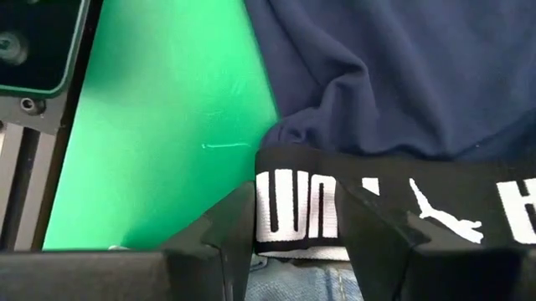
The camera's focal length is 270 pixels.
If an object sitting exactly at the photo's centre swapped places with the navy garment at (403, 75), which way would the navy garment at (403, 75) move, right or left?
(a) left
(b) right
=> a
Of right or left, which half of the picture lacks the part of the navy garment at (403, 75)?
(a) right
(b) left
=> b
